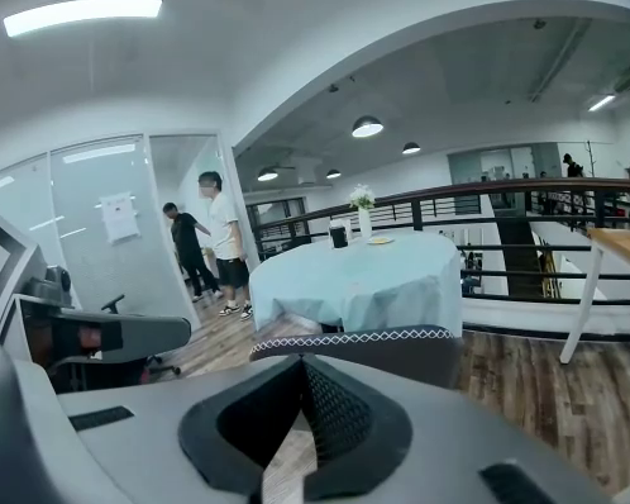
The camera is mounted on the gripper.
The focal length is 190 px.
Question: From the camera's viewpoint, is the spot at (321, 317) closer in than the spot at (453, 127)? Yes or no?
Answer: yes

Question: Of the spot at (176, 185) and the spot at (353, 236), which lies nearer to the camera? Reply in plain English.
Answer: The spot at (353, 236) sits closer.

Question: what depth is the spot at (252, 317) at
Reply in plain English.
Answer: 6.8 ft, roughly.

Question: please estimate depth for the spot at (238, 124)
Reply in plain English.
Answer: About 7.1 ft from the camera.

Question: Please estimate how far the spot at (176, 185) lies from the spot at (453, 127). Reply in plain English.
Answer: ~19.9 ft

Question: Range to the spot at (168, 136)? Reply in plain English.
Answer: Depth: 5.5 ft.

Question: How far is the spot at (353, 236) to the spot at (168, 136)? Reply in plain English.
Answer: About 7.7 ft apart.

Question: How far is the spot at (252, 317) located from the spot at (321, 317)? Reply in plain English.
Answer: 5.9 ft

